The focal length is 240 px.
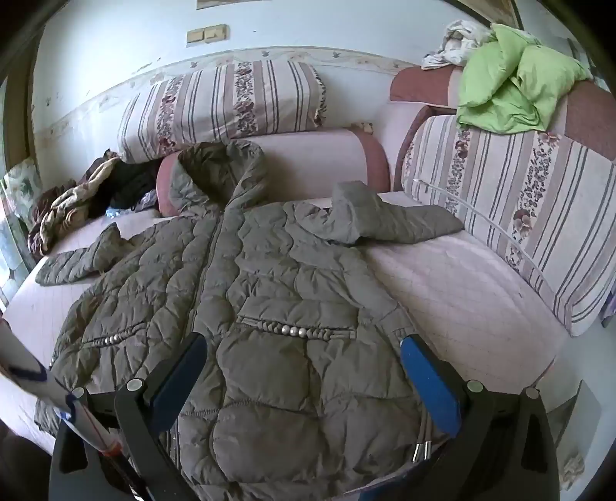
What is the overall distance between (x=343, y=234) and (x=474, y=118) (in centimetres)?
46.2

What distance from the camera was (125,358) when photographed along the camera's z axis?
0.664ft

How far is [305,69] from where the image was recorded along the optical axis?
2.138 feet

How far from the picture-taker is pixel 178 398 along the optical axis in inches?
2.76

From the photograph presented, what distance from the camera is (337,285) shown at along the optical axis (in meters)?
0.317

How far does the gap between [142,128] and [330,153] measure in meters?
0.664

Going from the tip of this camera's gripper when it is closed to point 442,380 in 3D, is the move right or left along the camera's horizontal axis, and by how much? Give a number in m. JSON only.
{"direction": "right", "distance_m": 0.048}

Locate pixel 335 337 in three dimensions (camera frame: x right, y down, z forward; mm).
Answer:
(34, 78, 251)

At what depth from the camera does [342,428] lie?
0.166 m

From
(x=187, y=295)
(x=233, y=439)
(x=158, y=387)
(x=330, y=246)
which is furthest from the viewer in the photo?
(x=330, y=246)

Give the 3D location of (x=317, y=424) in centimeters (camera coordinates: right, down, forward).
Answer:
(1.1, 13.7, 17.3)

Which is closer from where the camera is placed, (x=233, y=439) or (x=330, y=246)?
(x=233, y=439)

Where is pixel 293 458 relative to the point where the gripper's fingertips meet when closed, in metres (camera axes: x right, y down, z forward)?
(-0.010, 0.115, 0.012)

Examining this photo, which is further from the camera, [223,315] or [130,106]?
[130,106]

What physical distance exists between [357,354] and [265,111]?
0.736 m

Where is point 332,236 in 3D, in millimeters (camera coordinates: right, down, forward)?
(52, -56, 439)

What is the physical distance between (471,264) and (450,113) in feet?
1.686

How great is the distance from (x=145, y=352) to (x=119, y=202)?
73.4cm

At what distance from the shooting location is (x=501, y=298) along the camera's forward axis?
1.007ft

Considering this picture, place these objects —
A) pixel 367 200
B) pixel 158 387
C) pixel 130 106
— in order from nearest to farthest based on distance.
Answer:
pixel 158 387 → pixel 367 200 → pixel 130 106

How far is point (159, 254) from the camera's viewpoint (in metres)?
0.403

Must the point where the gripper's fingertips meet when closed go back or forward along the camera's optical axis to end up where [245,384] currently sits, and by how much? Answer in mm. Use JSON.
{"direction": "forward", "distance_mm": 66}

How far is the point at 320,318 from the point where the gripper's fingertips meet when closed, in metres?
0.144

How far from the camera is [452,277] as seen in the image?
1.224 feet

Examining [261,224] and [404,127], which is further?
[404,127]

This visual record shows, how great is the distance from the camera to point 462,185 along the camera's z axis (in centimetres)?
50.6

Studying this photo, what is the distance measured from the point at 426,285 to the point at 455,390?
1.106 feet
